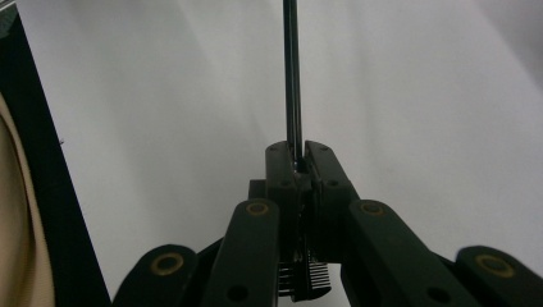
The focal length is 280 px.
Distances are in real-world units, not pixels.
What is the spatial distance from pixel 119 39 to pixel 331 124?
15.9 centimetres

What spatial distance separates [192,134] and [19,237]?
0.154 meters

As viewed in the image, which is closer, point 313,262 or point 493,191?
point 313,262

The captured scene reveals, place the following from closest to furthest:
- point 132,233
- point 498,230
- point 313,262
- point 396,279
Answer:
point 396,279 → point 313,262 → point 498,230 → point 132,233

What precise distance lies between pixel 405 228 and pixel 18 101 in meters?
0.269

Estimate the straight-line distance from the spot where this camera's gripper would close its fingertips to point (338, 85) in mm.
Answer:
83

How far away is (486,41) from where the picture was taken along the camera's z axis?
16.2cm

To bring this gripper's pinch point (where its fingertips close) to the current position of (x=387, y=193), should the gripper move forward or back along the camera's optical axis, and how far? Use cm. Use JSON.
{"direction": "forward", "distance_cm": 4.9}

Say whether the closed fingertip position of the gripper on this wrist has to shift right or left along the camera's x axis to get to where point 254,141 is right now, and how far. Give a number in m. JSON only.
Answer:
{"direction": "left", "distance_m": 0.019}

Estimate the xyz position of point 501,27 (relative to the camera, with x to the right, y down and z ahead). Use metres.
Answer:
(0.135, -0.074, 0.162)

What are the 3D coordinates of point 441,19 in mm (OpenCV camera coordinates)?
(103, -81, 167)

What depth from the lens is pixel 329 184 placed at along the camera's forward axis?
82 mm

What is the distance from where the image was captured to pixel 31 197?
0.202 meters

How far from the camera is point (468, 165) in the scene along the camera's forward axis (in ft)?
0.513

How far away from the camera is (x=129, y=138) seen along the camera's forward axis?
0.611 feet

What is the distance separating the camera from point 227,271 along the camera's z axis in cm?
5.2

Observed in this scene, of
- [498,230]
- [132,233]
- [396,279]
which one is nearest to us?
[396,279]

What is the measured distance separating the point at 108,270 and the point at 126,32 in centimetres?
16.2

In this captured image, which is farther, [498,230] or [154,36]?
[154,36]

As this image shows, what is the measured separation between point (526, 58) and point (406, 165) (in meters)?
0.091

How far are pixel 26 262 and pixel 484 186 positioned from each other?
309 millimetres

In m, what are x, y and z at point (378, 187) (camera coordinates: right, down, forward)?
(0.063, 0.020, 0.162)

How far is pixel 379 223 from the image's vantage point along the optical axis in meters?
0.066

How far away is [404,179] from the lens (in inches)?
6.31

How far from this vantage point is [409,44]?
0.168 meters

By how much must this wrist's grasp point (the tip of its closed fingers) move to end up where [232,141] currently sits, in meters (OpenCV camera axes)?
(-0.033, -0.014, 0.064)

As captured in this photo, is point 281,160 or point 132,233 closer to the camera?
point 281,160
